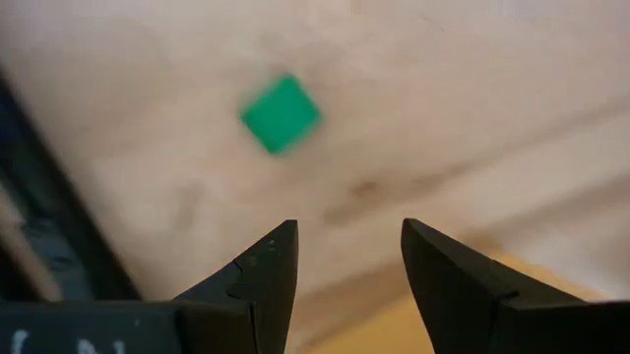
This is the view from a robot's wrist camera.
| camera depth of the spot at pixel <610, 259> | 0.24 meters |
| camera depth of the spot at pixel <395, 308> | 0.22 meters |
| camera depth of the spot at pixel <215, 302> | 0.05 meters |
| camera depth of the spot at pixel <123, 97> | 0.17 meters |
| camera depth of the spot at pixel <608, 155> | 0.21 meters |
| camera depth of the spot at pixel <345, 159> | 0.19 meters |
